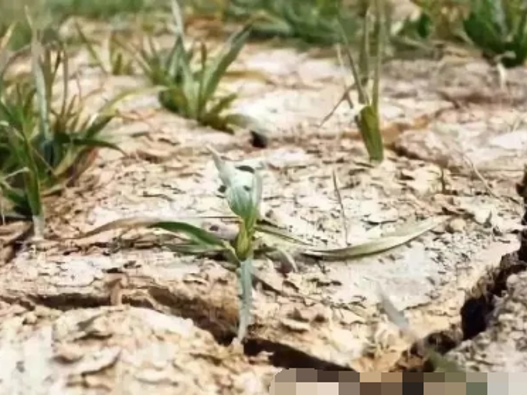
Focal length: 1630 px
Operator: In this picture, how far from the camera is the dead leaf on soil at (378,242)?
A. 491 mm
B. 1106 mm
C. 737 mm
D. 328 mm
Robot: C
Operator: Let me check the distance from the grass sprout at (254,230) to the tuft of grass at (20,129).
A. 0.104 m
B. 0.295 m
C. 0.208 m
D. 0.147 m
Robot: D
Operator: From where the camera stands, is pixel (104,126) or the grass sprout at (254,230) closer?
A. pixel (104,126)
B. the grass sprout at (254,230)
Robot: B
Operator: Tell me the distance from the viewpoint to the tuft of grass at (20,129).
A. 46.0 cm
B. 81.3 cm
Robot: B
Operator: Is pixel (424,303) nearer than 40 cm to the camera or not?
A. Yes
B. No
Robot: B
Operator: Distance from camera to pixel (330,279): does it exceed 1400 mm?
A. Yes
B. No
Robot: B
